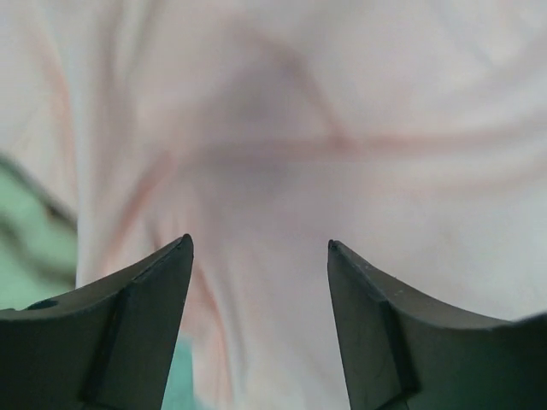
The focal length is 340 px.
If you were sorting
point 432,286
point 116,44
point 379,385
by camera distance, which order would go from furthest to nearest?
1. point 432,286
2. point 116,44
3. point 379,385

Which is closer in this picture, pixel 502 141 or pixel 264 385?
pixel 502 141

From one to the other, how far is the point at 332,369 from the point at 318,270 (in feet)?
0.29

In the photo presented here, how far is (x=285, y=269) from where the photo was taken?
0.24 metres

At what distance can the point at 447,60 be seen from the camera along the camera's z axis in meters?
0.22

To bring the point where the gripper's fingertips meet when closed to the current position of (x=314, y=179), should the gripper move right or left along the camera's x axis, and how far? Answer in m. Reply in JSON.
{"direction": "right", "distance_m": 0.035}

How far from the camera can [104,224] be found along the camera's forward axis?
214 mm

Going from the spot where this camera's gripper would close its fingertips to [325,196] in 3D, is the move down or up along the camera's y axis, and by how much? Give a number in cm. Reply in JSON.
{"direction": "up", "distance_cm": 2.5}

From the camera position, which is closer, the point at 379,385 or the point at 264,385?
the point at 379,385

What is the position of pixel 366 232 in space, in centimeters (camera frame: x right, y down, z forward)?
(6.8, 1.8, 24.1)

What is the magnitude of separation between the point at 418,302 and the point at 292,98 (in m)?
0.16

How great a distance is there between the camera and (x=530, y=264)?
26.8cm

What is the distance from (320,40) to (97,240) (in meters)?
0.18

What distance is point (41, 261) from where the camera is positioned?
19.0 cm

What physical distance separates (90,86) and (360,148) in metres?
0.17

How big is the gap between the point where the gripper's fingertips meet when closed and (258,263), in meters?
0.09

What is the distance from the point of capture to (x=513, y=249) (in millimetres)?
262

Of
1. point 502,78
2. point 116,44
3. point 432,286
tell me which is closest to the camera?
point 116,44

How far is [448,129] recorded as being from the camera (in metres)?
0.23

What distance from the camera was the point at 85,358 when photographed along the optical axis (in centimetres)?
6.6

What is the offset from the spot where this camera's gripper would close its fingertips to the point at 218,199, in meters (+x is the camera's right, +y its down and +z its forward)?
(-0.030, -0.023, 0.071)

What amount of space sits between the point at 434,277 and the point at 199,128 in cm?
20.7

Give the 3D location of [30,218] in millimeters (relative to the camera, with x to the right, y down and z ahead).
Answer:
(-142, 6, 194)

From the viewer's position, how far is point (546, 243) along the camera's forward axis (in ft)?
0.87

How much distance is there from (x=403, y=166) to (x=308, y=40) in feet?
0.35

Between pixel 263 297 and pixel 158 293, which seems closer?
pixel 158 293

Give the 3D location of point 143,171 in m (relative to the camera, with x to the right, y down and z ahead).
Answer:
(-0.081, -0.023, 0.210)
